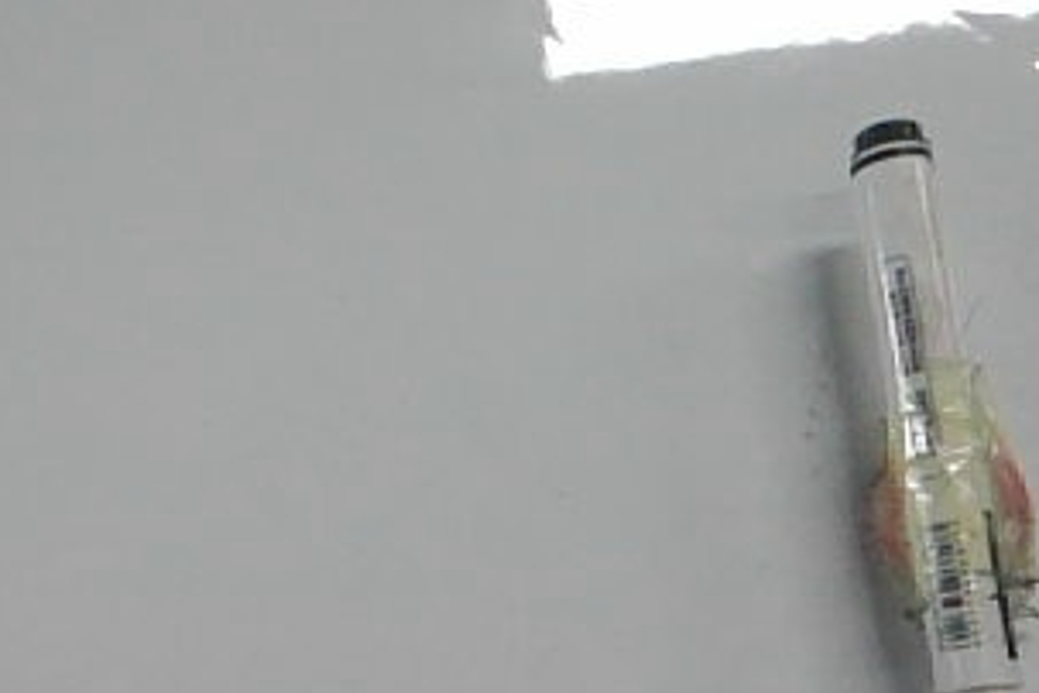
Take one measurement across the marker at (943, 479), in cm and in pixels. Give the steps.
Real size ≈ 2.5 cm
Endpoints: (883, 496), (1012, 460)
Size in the image = √((1012 - 883)² + (496 - 460)²) = 134 px
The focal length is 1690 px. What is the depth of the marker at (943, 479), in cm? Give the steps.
Depth = focal length × real size / size in the image = 1690 × 2.5 / 134 = 31.5 cm
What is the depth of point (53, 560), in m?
0.35
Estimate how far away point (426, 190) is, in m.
0.37
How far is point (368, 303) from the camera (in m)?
0.36
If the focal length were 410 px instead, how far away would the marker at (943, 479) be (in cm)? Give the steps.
Depth = focal length × real size / size in the image = 410 × 2.5 / 134 = 7.6 cm
